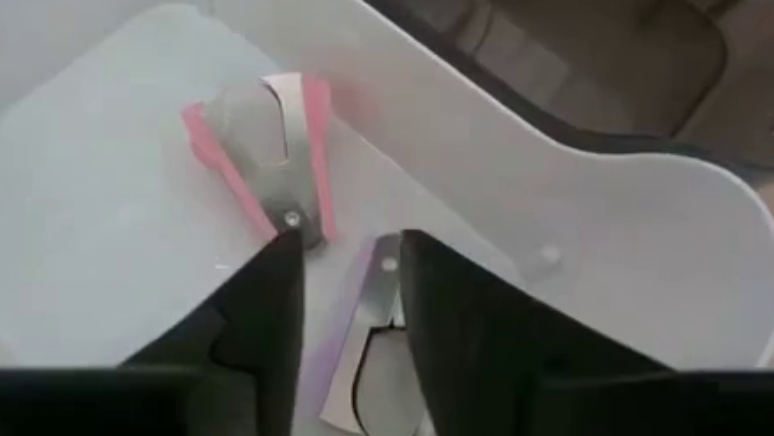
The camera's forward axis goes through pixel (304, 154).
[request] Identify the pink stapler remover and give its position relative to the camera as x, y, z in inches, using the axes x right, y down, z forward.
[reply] (-0.5, -0.3, 6.8)
